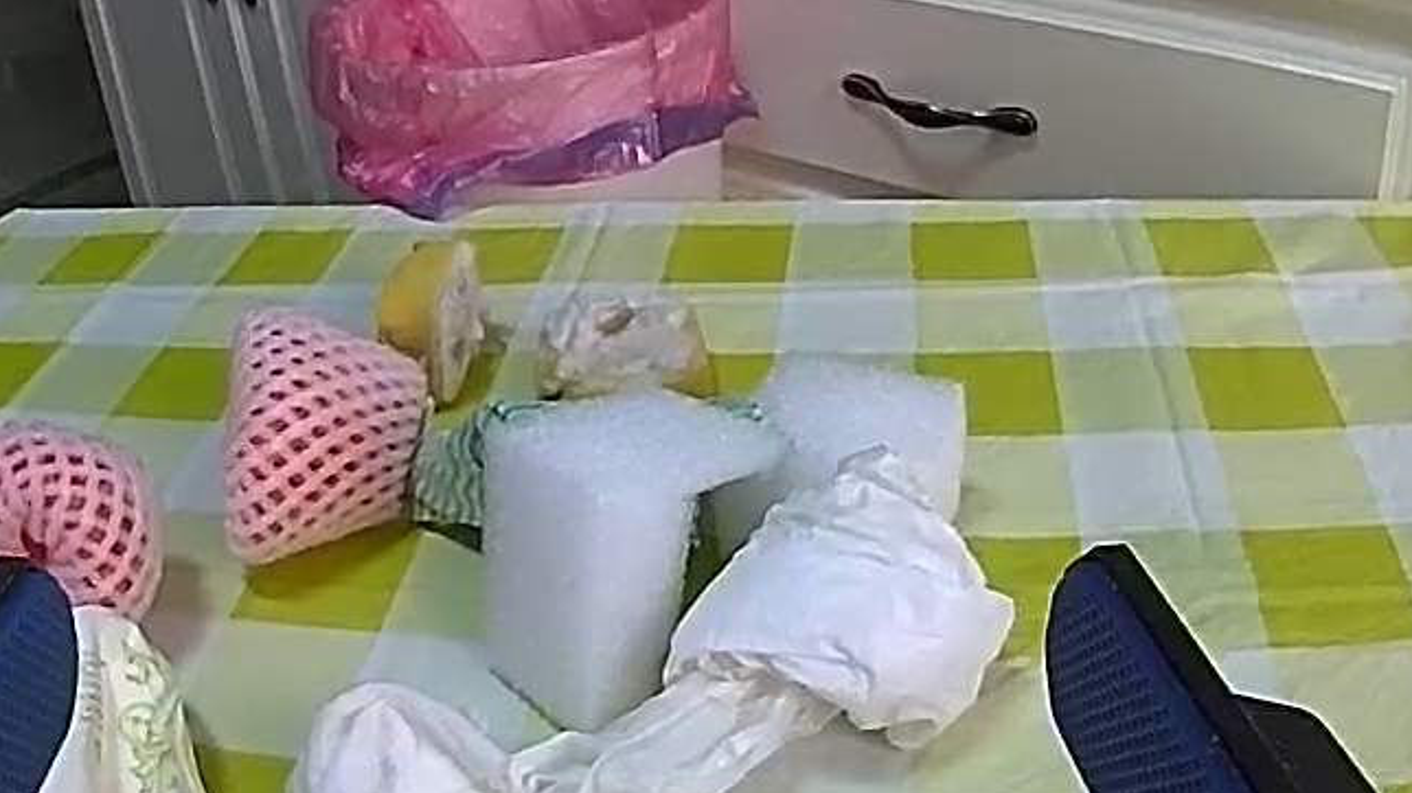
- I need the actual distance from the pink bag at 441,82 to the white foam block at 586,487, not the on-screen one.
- 373 millimetres
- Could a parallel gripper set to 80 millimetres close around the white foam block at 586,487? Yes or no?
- Yes
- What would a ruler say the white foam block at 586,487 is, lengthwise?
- 98 millimetres
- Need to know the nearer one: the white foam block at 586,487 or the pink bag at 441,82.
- The white foam block
